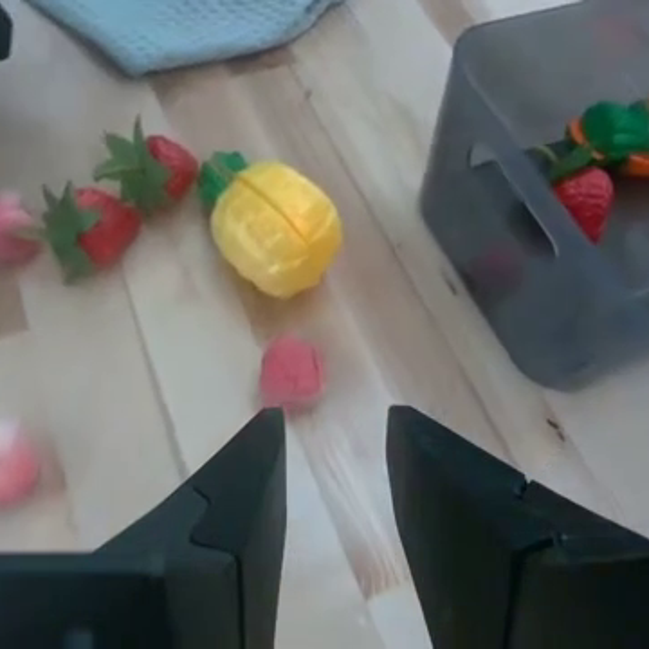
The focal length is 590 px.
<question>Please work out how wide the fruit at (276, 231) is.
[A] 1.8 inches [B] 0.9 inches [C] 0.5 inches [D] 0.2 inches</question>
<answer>A</answer>
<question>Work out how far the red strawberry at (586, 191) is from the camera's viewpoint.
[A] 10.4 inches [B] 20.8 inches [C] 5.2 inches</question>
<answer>A</answer>
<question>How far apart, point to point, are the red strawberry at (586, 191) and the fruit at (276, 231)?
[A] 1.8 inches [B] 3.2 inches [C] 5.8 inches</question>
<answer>C</answer>
